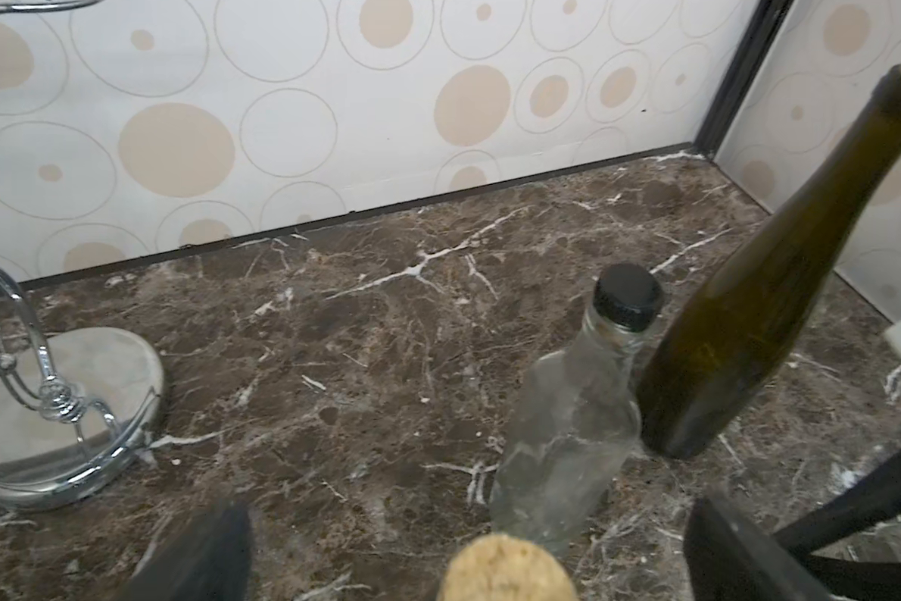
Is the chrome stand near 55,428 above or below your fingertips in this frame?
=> above
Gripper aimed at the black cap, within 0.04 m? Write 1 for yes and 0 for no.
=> 0
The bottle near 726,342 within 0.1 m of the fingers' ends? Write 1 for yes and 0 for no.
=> 0
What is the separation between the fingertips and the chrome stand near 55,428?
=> ~0.450 m
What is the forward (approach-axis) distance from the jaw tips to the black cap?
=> ~0.118 m
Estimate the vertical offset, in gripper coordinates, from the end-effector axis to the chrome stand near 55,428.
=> 0.218 m down
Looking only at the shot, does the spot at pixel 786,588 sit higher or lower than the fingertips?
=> lower
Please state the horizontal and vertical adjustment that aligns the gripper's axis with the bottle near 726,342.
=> 0.184 m right, 0.137 m down
